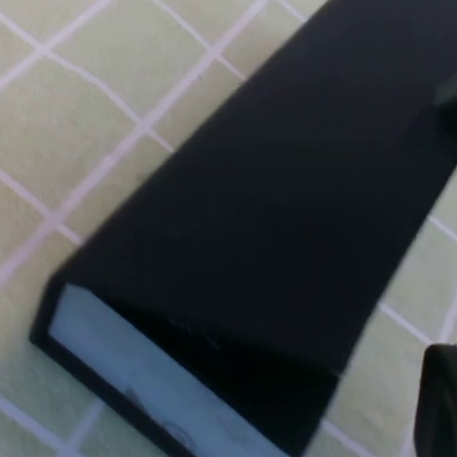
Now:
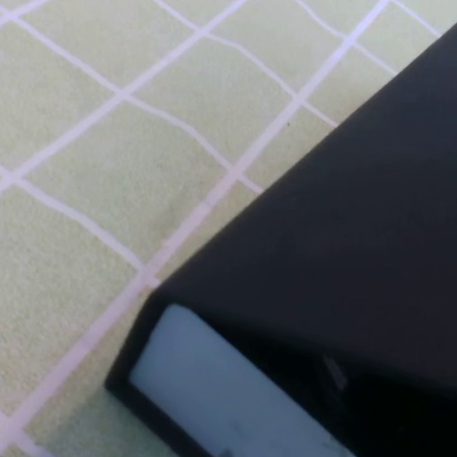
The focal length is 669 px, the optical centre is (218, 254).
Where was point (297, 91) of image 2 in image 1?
[212, 45]
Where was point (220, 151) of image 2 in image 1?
[131, 106]
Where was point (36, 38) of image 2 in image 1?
out of view
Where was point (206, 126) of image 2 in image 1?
[119, 81]
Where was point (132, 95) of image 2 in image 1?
[52, 50]
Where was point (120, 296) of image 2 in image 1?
[28, 239]
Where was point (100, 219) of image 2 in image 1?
[14, 171]
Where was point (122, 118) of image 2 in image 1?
[41, 74]
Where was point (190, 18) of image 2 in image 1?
out of view
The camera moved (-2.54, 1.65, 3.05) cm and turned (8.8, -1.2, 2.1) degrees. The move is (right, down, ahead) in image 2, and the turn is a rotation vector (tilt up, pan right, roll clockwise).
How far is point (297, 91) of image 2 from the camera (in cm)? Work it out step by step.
In image 1: (212, 45)
Lens distortion: small
Corrected for the turn = (212, 45) rotated by (-8.8, 1.2, -2.1) degrees = (220, 154)
Disparity in x = 220 - 297 = -77 px
Pixels from centre = 220 - 218 = 2 px
Depth = (focal length * move right - pixels from centre * move ahead) / disparity = (669 * (-2.54) - 2 * 3.05) / (-77) = (-1699.26 - 6.1) / (-77) = -1705.36 / (-77) = 22.1 cm
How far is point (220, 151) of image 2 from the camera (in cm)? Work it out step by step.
In image 1: (131, 106)
Lens distortion: small
Corrected for the turn = (131, 106) rotated by (-8.8, 1.2, -2.1) degrees = (144, 214)
Disparity in x = 144 - 220 = -76 px
Pixels from centre = 144 - 218 = -74 px
Depth = (focal length * move right - pixels from centre * move ahead) / disparity = (669 * (-2.54) - (-74) * 3.05) / (-76) = (-1699.26 - (-225.7)) / (-76) = -1473.56 / (-76) = 19.4 cm
